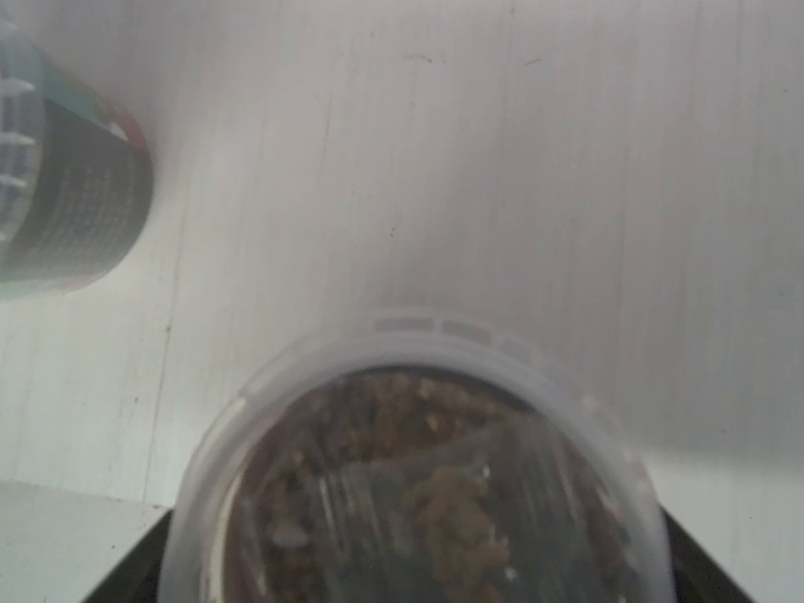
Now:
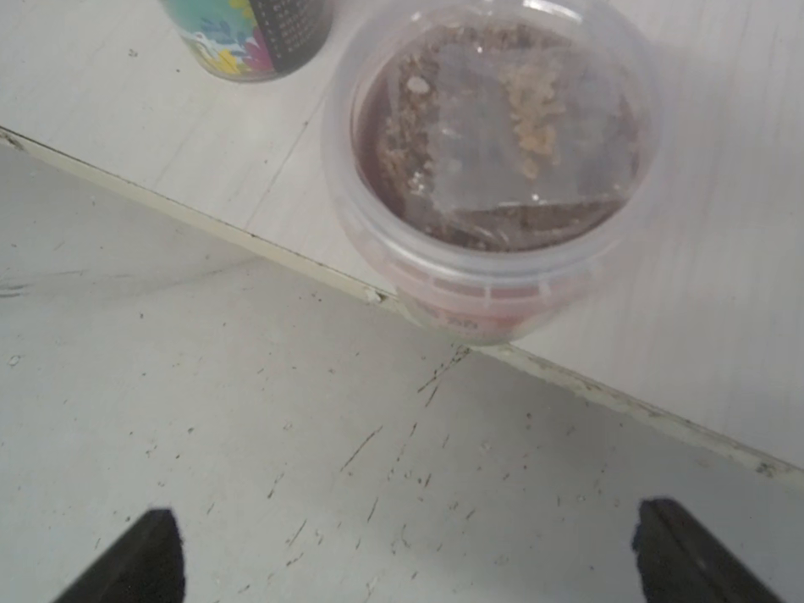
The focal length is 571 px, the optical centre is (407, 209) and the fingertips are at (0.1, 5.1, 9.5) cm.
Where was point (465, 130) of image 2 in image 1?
out of view
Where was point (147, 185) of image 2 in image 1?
[5, 474]
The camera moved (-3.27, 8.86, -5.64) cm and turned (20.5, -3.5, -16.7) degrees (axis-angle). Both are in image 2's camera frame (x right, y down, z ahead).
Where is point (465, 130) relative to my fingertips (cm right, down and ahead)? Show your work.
Same point in image 1: out of view, so can't triangulate
Estimated depth ≈ 11.7 cm
Right of the camera = (x − centre x) × depth / focal length = (465 − 407) × 11.7 / 571 = 1.2 cm
Down from the camera = (y − centre y) × depth / focal length = (130 − 209) × 11.7 / 571 = -1.6 cm
Offset = (right, down, depth) − fingertips = (1.2, -1.6, 11.7) − (0.1, 5.1, 9.5) = (1.1, -6.7, 2.2) cm
If I closed now, would that point be between the fingertips? no
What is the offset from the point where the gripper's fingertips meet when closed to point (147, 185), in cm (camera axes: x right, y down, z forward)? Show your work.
Same point in image 1: (5, 474)
Lens distortion: small
Without the rotation = (5, 474) rotated by (-20.5, 3.5, 16.7) degrees = (-127, 595)
Parallax in y = 595 − 185 = 410 px
Pixels from centre = 595 − 209 = 386 px
Depth = (focal length × move down − pixels from centre × move ahead) / parallax = (571 × 8.86 − 386 × (-5.64)) / 410 = (5059.06 − (-2177.04)) / 410 = 7236.1 / 410 = 17.6 cm
Right of the camera = (x − centre x) × depth / focal length = (147 − 407) × 17.6 / 571 = -8.0 cm
Down from the camera = (y − centre y) × depth / focal length = (185 − 209) × 17.6 / 571 = -0.7 cm
Offset = (right, down, depth) − fingertips = (-8.0, -0.7, 17.6) − (0.1, 5.1, 9.5) = (-8.1, -5.8, 8.1) cm
If I closed now, would that point be between the fingertips? no
